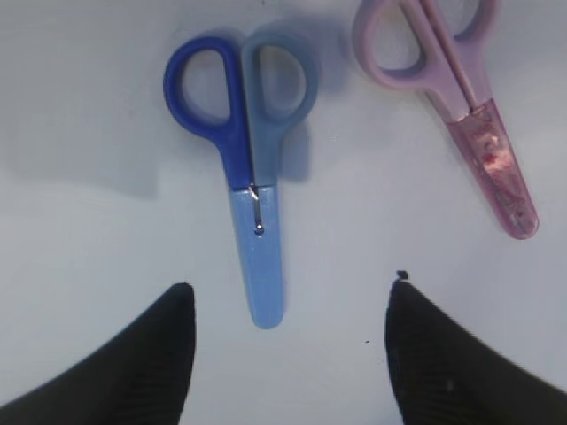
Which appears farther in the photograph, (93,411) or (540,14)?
(540,14)

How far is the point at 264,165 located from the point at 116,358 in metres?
0.097

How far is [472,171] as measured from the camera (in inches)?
7.24

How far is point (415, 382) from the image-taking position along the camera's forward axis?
9.9cm

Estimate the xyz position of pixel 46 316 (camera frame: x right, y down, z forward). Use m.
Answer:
(-0.099, 0.049, 0.183)

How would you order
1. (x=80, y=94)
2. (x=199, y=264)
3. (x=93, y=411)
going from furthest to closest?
(x=199, y=264) → (x=80, y=94) → (x=93, y=411)

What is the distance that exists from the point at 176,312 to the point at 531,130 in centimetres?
16.0

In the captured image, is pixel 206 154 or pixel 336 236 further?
pixel 336 236

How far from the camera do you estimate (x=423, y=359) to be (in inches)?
3.67

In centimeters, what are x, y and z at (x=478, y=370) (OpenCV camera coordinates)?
(3.4, 3.0, 7.7)

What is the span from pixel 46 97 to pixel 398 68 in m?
0.126

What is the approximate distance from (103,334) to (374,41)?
0.164 meters

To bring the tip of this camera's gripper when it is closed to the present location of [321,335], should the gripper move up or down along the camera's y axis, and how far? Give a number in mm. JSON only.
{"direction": "down", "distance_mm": 30}

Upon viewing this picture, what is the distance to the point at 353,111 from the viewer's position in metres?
0.168

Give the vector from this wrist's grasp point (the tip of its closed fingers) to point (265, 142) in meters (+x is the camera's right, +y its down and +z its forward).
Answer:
(-0.010, -0.056, 0.042)

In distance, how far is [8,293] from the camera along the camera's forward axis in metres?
0.177

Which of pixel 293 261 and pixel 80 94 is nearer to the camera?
pixel 80 94

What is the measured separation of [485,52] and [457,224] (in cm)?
7.2

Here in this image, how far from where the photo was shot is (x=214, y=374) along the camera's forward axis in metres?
0.207

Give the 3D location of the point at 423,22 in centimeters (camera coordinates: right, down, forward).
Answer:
(5.0, -6.3, 15.8)

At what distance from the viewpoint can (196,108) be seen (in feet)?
0.520

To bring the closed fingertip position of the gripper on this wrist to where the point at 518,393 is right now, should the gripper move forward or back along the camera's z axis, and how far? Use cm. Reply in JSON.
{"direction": "back", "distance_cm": 5.0}

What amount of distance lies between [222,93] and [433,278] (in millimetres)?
127

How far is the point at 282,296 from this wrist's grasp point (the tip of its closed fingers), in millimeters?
70

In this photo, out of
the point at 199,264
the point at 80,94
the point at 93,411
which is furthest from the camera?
the point at 199,264

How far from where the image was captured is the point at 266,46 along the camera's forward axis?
6.07 inches

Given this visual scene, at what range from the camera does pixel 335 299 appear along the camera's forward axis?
0.657ft
